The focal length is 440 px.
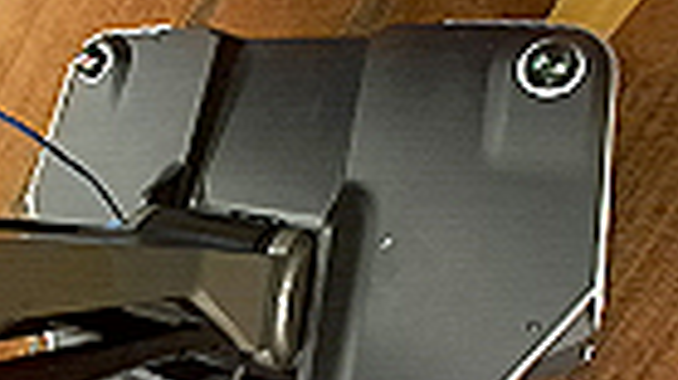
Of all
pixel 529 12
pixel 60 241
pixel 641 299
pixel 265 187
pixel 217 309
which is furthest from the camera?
pixel 529 12

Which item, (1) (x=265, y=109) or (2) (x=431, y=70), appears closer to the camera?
(2) (x=431, y=70)

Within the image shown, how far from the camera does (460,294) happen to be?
0.395 metres

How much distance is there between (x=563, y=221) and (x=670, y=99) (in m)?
0.379

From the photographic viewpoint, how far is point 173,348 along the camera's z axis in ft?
0.879

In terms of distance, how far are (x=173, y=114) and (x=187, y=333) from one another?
317mm

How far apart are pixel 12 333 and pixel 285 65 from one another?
42.1 centimetres

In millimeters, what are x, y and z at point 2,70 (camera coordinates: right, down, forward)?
(-781, -279, 983)

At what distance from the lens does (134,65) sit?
21.94 inches

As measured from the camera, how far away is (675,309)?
59.5cm

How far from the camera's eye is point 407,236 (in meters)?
0.415

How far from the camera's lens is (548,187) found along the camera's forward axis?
0.405 meters

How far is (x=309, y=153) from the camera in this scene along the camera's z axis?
19.43 inches

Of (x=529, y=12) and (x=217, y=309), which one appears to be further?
(x=529, y=12)

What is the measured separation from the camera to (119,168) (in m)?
0.520

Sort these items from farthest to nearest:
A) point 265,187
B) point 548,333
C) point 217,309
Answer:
point 265,187
point 548,333
point 217,309

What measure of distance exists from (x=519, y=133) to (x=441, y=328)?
193mm

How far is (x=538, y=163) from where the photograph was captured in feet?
1.350

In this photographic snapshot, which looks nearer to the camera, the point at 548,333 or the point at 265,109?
the point at 548,333

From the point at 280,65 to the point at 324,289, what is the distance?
0.287 metres

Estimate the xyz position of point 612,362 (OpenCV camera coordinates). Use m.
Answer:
(0.363, 0.232, 0.605)

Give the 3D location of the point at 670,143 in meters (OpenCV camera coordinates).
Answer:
(0.444, -0.062, 0.623)

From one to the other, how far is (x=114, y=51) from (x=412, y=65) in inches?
15.09
